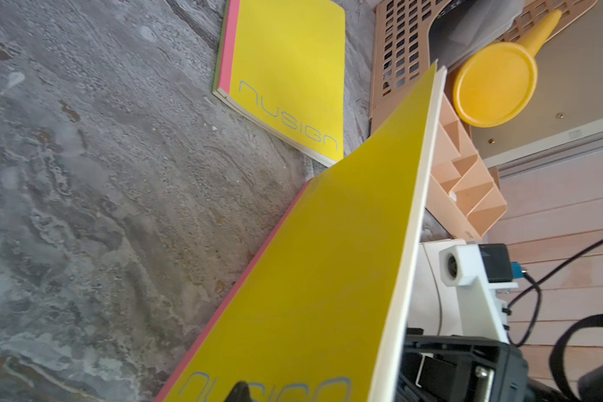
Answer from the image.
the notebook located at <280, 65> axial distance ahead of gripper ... 9.8 in
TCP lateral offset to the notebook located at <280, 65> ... Left: 1.2 in
